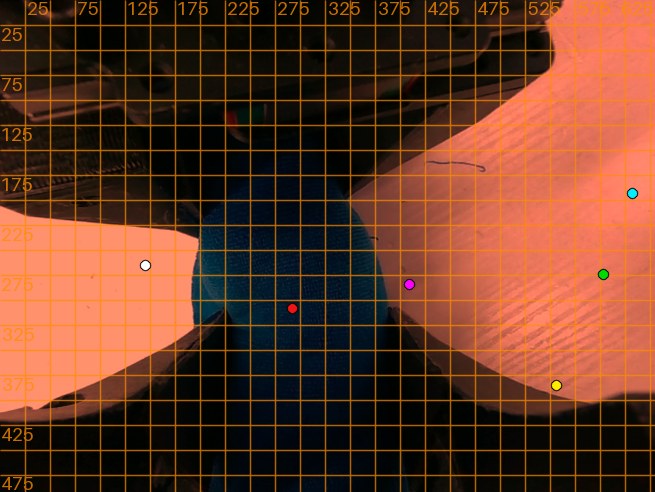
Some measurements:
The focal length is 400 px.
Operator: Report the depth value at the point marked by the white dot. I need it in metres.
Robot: 0.191
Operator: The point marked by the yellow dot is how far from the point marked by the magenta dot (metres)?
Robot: 0.065
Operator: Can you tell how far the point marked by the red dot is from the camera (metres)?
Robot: 0.109
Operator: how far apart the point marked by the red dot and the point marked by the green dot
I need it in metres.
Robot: 0.116
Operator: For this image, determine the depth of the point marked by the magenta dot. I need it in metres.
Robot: 0.161
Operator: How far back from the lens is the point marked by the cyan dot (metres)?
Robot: 0.145
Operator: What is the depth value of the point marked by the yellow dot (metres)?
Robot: 0.146
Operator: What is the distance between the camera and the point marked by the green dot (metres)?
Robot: 0.145
